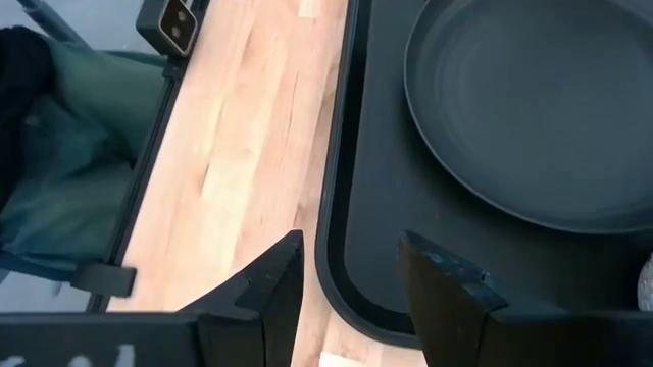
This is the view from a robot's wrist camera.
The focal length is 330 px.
Question: With 3 inches more along my pointing direction, would I still be short of the matt black plate at 531,112? Format: JSON
Answer: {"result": true}

Question: Please give the horizontal and the vertical move that line up the jaws with the matt black plate at 531,112. Give it in inches. Format: JSON Positive means right and down.
Answer: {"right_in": 6.4, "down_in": -0.7}

